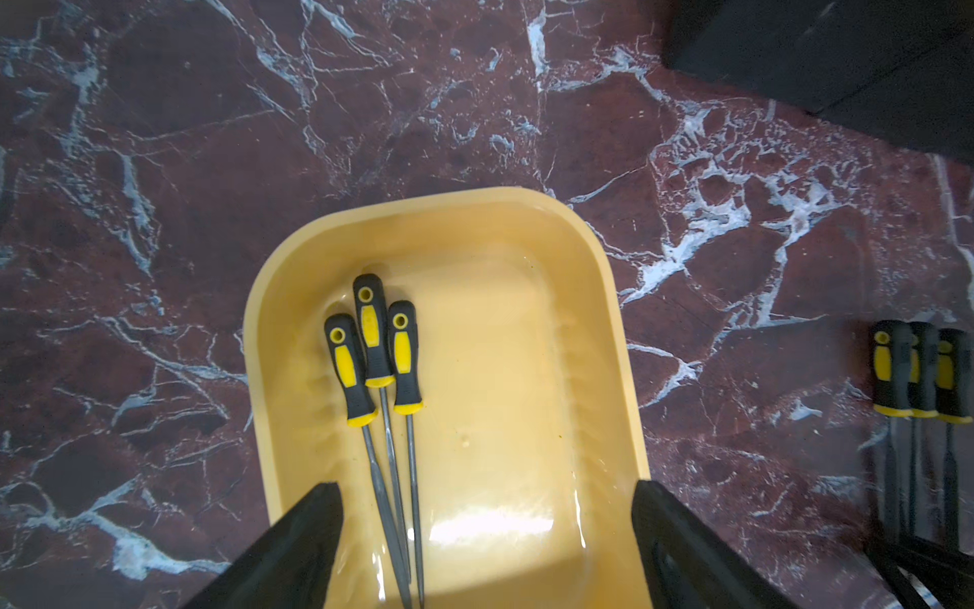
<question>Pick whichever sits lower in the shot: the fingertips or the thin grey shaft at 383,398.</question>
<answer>the fingertips</answer>
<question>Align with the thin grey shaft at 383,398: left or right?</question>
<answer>left</answer>
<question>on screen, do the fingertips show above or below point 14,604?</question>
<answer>above</answer>
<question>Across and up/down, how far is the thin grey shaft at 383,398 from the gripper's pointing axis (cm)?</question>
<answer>left: 6.1 cm, down: 5.0 cm</answer>
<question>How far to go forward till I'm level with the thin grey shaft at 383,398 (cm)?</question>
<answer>9.4 cm</answer>
